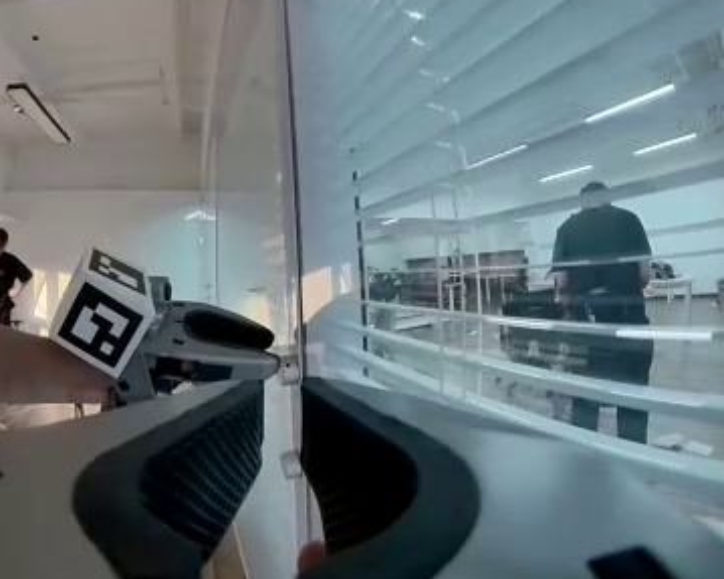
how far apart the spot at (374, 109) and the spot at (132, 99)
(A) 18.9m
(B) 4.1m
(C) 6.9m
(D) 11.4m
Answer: B
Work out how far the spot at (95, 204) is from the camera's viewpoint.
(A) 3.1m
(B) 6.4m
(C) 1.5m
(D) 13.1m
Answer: A
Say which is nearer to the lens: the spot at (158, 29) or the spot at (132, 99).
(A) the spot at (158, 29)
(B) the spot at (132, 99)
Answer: A
